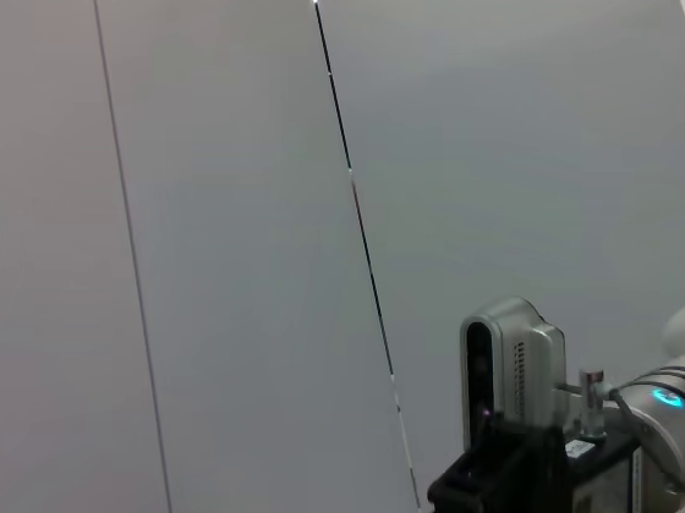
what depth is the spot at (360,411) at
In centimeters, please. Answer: ~81.8 cm
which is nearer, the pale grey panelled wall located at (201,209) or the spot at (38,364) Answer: The spot at (38,364)
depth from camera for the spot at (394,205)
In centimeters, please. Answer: ~92.1 cm
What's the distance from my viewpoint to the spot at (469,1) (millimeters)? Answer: ~888 mm
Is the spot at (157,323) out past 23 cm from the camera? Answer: Yes
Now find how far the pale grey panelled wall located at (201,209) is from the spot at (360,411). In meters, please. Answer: ~0.304 m
